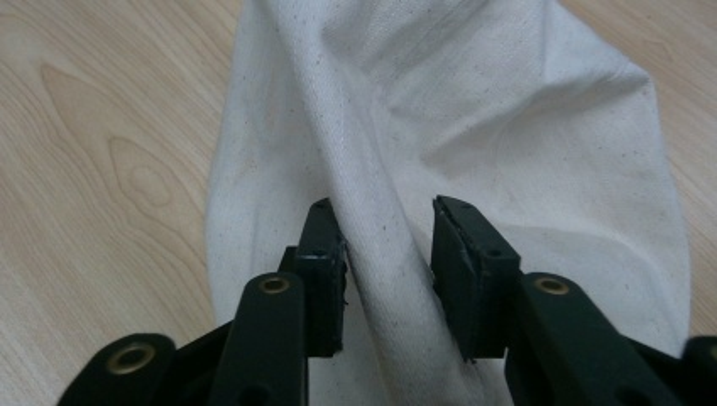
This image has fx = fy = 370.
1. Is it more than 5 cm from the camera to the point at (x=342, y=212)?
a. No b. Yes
b
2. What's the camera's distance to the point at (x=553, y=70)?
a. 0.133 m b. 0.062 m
a
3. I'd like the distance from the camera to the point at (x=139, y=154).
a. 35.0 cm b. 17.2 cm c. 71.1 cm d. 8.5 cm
b
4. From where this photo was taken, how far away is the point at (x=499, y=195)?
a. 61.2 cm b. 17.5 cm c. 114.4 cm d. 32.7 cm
b
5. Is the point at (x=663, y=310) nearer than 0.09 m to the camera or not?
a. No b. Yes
a
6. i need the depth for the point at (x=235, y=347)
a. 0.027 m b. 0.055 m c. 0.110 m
b
